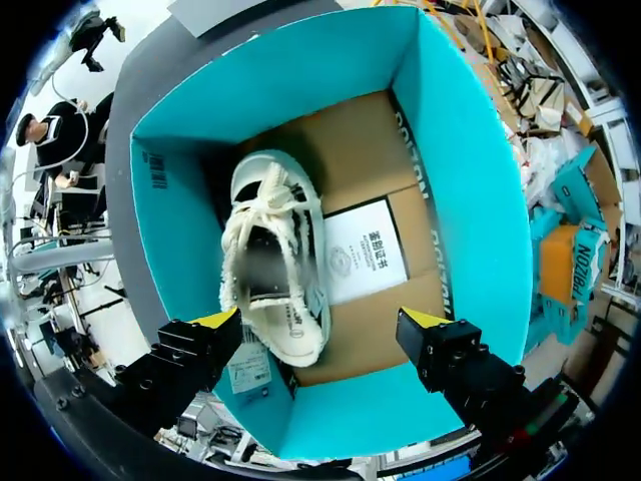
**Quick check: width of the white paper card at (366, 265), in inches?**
It measures about 3.7 in.

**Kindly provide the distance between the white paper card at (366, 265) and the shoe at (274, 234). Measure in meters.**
~0.123 m

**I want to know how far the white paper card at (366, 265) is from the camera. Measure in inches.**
The camera is 10.3 in from the white paper card at (366, 265).

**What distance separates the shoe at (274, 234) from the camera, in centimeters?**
20.5 cm or so.

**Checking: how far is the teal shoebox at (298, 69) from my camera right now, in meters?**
The camera is 0.152 m from the teal shoebox at (298, 69).

